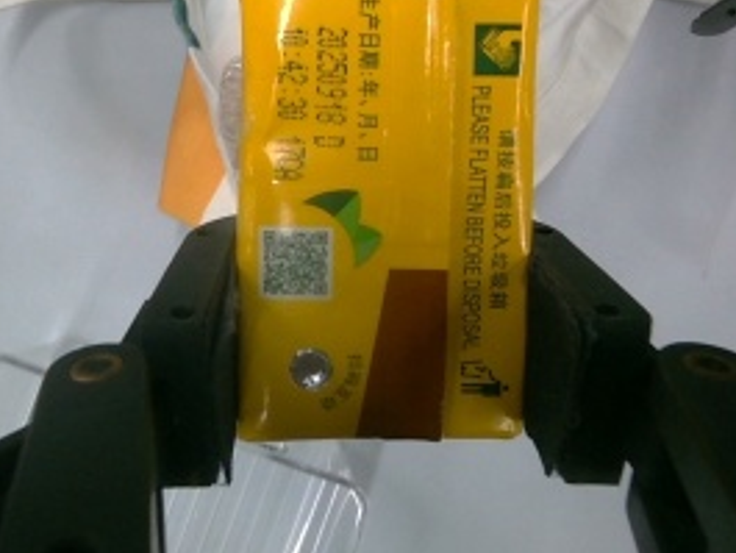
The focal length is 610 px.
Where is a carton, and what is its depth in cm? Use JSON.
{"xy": [384, 226], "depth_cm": 8.5}
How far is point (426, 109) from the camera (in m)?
0.084
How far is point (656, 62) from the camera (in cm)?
33.5
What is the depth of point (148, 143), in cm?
31.0
